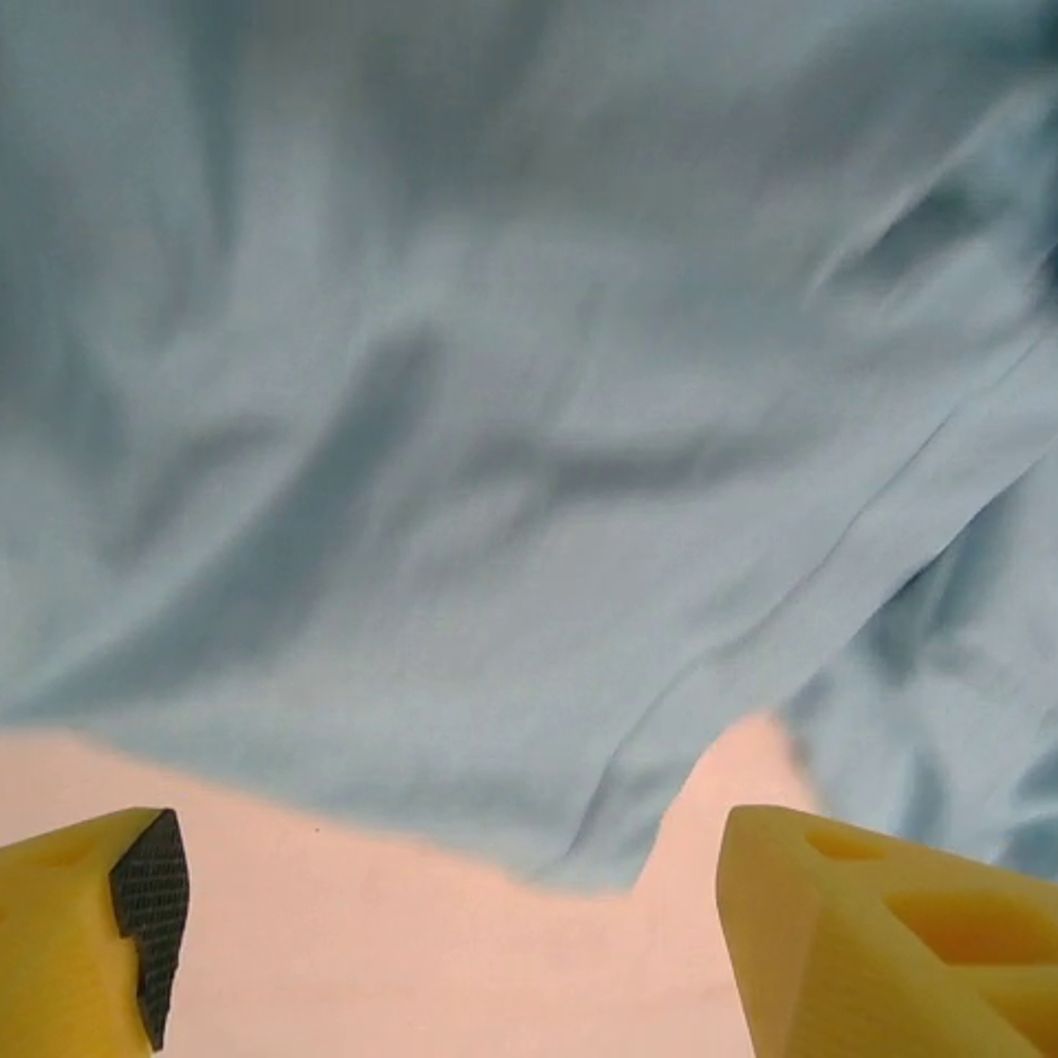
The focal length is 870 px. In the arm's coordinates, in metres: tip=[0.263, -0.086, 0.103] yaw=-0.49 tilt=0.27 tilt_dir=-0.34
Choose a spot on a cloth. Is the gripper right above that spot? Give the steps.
Cloth: pixel (382, 413)
Spot straight below the gripper: (329, 537)
Error right in the image ~ 0.011 m
Error up in the image ~ 0.025 m
Image right, in the arm's axes = (cos(yaw), sin(yaw)) = (cos(-0.49), sin(-0.49)) = (0.882, -0.471)
Image up, in the arm's axes = (-sin(yaw), cos(yaw)) = (0.471, 0.882)
Move = error right * image right + error up * image up = 0.011 * (0.882, -0.471) + 0.025 * (0.471, 0.882) = (0.021, 0.017) m
Goal = tip + move = (0.263, -0.086) + (0.021, 0.017) = (0.284, -0.069) m
Distance to move = sqrt(0.021**2 + 0.017**2) = 0.027 m
Lined up (within 0.02 m)? 0.027 >= 0.02, so no
